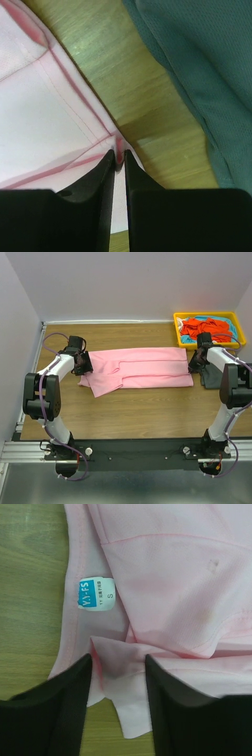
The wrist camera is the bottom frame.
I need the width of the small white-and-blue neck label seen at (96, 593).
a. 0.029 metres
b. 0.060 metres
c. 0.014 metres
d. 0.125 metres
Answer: a
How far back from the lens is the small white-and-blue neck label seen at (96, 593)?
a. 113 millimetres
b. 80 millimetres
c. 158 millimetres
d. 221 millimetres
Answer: c
